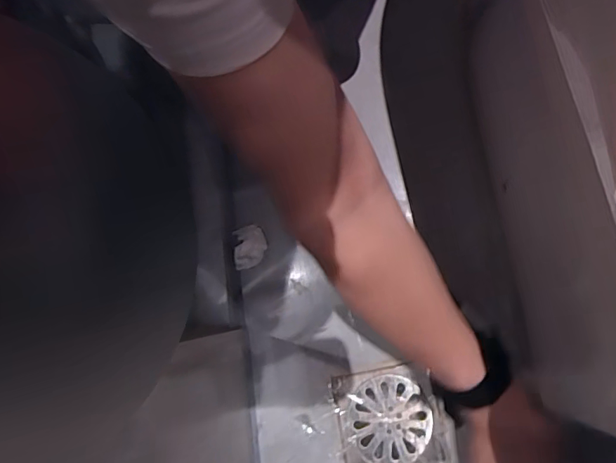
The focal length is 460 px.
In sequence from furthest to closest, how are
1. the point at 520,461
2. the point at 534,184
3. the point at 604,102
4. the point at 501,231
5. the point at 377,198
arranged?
the point at 501,231, the point at 534,184, the point at 520,461, the point at 377,198, the point at 604,102

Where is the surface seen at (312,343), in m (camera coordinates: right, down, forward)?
(0.007, 0.118, 0.510)

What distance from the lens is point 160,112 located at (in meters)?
0.531

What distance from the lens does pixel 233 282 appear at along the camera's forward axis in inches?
20.35

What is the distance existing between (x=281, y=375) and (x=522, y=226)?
0.293 meters

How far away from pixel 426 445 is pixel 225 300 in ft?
0.822

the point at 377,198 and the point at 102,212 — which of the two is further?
the point at 102,212

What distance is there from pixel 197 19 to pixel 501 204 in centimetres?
39.1

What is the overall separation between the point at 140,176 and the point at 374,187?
0.965 ft

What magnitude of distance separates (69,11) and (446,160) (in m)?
0.442

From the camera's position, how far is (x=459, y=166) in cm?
53.2

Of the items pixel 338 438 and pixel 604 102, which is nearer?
pixel 604 102

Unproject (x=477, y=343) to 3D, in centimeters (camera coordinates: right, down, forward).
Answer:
(12.8, 8.3, 34.5)

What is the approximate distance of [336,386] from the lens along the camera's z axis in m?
0.499

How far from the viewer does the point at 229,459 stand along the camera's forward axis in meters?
0.556

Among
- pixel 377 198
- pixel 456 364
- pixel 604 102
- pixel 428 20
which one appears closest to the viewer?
pixel 604 102

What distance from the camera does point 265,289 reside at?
0.517m

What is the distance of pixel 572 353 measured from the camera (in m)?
0.371

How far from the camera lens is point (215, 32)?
18.7 cm

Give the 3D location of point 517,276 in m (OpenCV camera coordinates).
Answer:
(0.215, 0.046, 0.459)

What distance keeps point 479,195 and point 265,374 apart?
12.05 inches

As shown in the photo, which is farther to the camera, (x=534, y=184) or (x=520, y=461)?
(x=534, y=184)

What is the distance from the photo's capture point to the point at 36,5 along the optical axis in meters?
0.451
